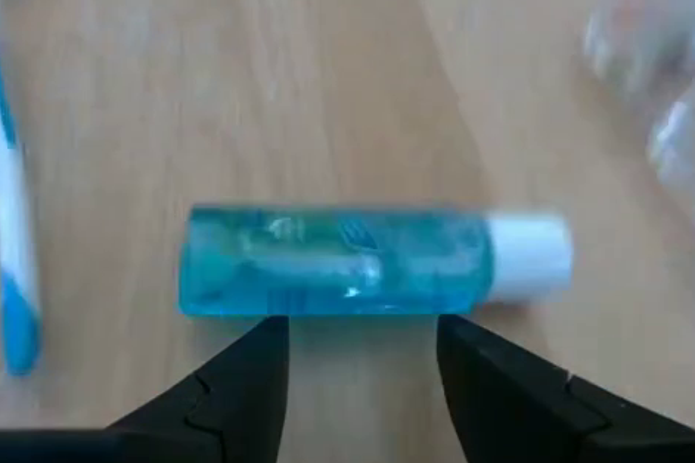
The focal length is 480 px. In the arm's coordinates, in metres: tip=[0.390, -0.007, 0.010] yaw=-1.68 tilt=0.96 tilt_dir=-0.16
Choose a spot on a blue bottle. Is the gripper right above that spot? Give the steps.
Blue bottle: pixel (337, 261)
Going straight down, the gripper lands at: (362, 332)
Offset right in the image ≈ -0.007 m
Offset up in the image ≈ 0.010 m
Image right, in the arm's axes = (cos(yaw), sin(yaw)) = (cos(-1.68), sin(-1.68)) = (-0.109, -0.994)
Image up, in the arm's axes = (-sin(yaw), cos(yaw)) = (0.994, -0.109)
Move = offset right · image right + offset up · image up = -0.007 · (-0.109, -0.994) + 0.010 · (0.994, -0.109) = (0.011, 0.006) m
Goal = tip + move = (0.390, -0.007) + (0.011, 0.006) = (0.401, -0.001) m
Length of the move = √(0.011² + 0.006²) = 0.013 m
Lined up (within 0.02 m)? 0.013 < 0.02, so yes
